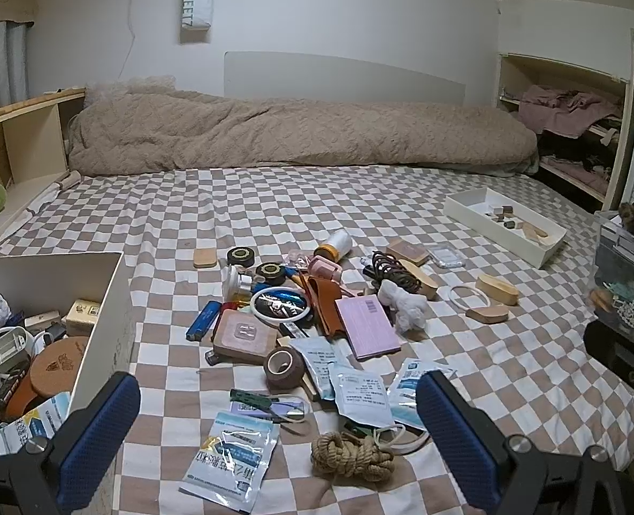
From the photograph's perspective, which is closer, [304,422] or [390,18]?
[304,422]

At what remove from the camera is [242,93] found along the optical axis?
3.942 ft

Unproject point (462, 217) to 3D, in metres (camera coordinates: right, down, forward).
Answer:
(0.382, -0.106, 0.796)

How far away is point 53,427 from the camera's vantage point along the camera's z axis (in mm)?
172

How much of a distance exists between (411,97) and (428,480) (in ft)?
4.99

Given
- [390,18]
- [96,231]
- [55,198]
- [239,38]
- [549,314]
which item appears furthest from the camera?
[390,18]

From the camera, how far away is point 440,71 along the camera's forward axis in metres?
1.35

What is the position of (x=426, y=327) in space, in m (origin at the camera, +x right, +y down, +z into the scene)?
(0.161, 0.098, 0.454)

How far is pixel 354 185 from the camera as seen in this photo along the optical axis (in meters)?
0.94

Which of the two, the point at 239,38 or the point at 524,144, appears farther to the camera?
the point at 524,144

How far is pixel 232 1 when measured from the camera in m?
0.99

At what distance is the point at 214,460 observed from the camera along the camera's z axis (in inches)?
9.53

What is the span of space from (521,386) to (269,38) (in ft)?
4.52

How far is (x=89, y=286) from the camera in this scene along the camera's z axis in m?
0.35

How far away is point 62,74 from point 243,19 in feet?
2.59

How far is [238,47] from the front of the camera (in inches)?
43.39

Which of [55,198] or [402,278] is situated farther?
[55,198]

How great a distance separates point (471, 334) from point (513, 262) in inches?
12.78

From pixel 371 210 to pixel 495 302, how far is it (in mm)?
388

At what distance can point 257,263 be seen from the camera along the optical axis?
0.58m

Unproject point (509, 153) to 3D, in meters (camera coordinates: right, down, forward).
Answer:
(0.837, -0.452, 1.194)

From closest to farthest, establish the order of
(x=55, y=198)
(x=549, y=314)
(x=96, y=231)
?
(x=549, y=314), (x=96, y=231), (x=55, y=198)

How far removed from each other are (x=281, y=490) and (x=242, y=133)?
3.393ft
